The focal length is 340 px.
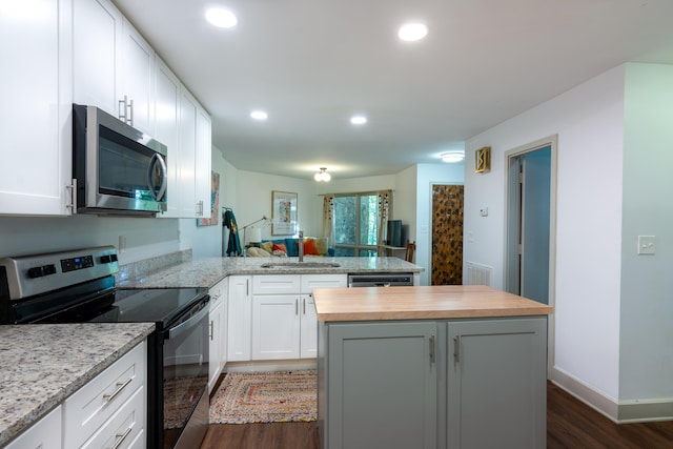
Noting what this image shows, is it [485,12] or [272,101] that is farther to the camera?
[272,101]

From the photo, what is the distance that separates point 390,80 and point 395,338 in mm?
1847

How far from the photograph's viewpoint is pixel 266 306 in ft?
9.68

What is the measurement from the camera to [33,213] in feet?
3.67

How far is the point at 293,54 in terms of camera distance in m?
2.13

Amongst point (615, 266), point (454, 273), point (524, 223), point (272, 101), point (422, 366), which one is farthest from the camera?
point (454, 273)

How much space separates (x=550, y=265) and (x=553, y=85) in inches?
57.1

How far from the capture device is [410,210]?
6387 mm

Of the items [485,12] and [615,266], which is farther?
[615,266]

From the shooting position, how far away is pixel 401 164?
621cm

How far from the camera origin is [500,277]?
11.9 feet

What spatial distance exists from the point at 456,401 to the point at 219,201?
443 centimetres

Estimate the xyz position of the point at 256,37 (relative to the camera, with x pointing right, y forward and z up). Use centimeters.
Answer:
(-46, 193, 106)

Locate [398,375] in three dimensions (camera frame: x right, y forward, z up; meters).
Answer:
(0.28, 1.54, -0.68)

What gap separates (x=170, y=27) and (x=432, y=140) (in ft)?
10.9

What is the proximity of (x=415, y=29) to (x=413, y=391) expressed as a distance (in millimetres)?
1833

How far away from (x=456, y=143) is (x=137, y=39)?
383cm

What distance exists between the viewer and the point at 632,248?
224 cm

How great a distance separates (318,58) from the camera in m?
2.18

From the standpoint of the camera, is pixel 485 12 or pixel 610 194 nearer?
pixel 485 12

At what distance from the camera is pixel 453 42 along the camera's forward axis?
1976 millimetres

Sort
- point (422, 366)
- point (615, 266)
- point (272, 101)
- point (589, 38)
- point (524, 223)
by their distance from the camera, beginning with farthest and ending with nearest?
point (524, 223) > point (272, 101) > point (615, 266) > point (589, 38) > point (422, 366)

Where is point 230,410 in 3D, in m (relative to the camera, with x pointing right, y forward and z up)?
(-0.73, 2.36, -1.29)
